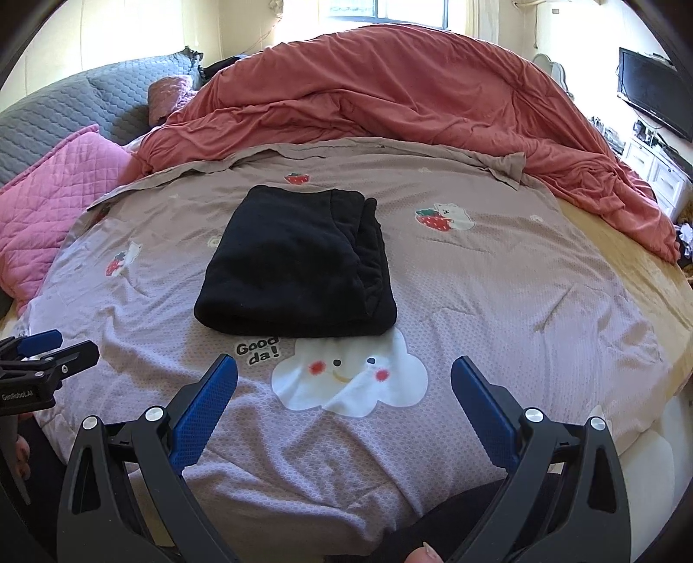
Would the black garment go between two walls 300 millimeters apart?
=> yes
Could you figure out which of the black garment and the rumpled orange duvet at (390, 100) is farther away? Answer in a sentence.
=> Of the two, the black garment and the rumpled orange duvet, the farther is the rumpled orange duvet.
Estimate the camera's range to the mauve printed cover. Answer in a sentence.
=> The mauve printed cover is at a depth of 301 millimeters.
